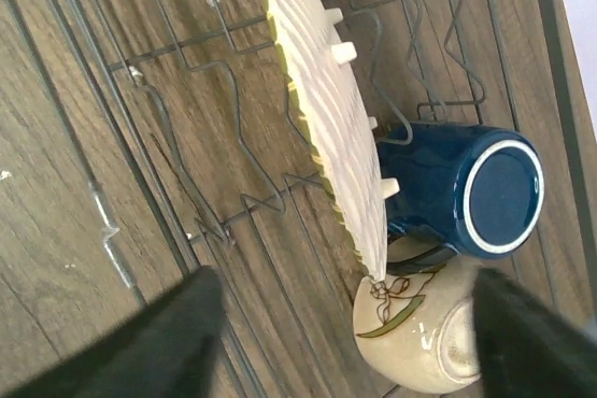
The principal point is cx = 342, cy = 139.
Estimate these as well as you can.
Please determine the vector pointing from the gripper's fingertips to the dark blue mug, with components in centimetres along the camera axes (x right, y down, z forward). (7.1, -1.1, 14.4)
